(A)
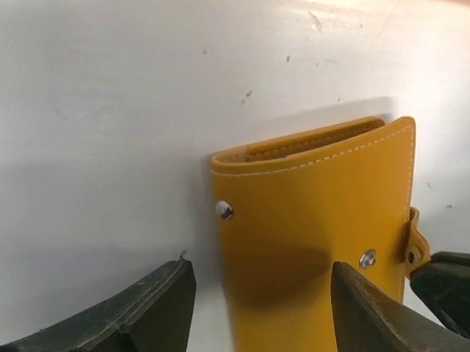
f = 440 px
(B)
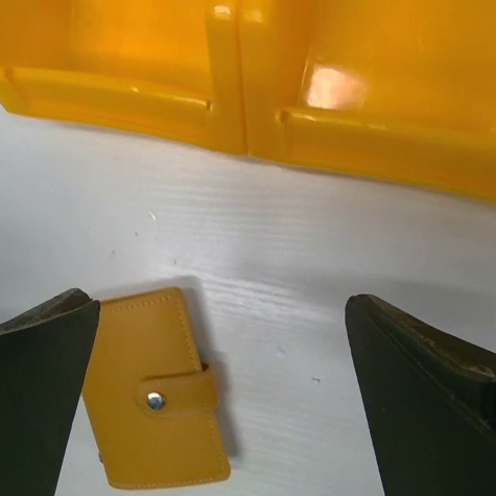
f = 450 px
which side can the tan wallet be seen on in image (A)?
Right
